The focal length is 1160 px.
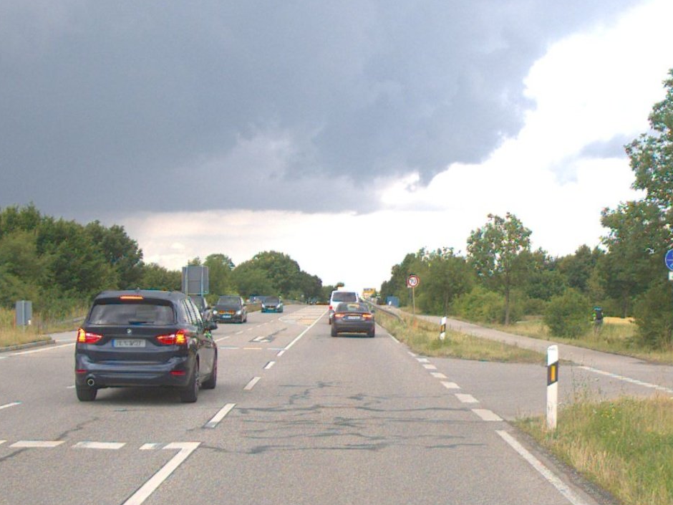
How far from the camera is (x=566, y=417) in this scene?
46.0 ft

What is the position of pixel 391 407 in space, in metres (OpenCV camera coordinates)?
(0.81, 2.18, 17.02)

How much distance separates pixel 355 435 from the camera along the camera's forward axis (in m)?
13.4

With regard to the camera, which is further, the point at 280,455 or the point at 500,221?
the point at 500,221

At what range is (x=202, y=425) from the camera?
46.8ft

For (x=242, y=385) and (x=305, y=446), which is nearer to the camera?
(x=305, y=446)

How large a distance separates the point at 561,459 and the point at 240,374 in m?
13.3

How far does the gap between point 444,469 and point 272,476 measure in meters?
1.64

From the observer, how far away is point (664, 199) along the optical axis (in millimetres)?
34284

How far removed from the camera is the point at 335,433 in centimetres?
1361

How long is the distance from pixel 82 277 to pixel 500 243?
26.4 metres

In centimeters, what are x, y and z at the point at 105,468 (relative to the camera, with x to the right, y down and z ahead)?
(-212, 189, 1062)

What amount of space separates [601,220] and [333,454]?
26.1 meters

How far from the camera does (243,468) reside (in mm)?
10736

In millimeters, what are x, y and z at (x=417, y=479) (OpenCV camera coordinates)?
(712, 1907, 10094)

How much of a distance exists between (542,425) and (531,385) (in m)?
7.59

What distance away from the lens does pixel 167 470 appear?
1050 centimetres

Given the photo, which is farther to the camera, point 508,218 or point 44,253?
point 44,253

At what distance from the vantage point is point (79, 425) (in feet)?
46.6

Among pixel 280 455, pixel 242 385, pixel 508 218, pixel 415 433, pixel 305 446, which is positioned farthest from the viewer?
pixel 508 218

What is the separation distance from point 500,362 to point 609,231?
8.21 metres

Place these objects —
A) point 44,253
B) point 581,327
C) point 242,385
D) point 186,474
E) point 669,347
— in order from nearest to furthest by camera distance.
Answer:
point 186,474 → point 242,385 → point 669,347 → point 581,327 → point 44,253

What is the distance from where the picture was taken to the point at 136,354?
663 inches
